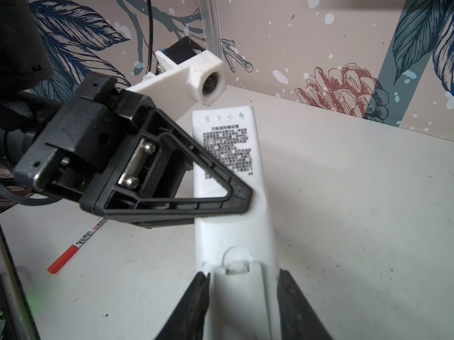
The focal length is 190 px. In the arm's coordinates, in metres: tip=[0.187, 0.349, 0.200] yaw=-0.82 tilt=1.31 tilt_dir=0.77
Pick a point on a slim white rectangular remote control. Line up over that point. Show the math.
Slim white rectangular remote control: at (230, 238)
Going straight down, the gripper lands at: (241, 285)
Gap right in the image ≈ -0.006 m
Gap up in the image ≈ 0.022 m
Image right, in the arm's axes = (cos(yaw), sin(yaw)) = (cos(-0.82), sin(-0.82)) = (0.682, -0.731)
Image up, in the arm's axes = (-sin(yaw), cos(yaw)) = (0.731, 0.682)
Move = gap right × image right + gap up × image up = -0.006 × (0.682, -0.731) + 0.022 × (0.731, 0.682) = (0.012, 0.019) m
Goal = tip + move = (0.187, 0.349) + (0.012, 0.019) = (0.199, 0.368) m
Length of the move = √(0.012² + 0.019²) = 0.022 m
Lined up before moving (within 0.02 m)? 0.022 ≥ 0.02, so no
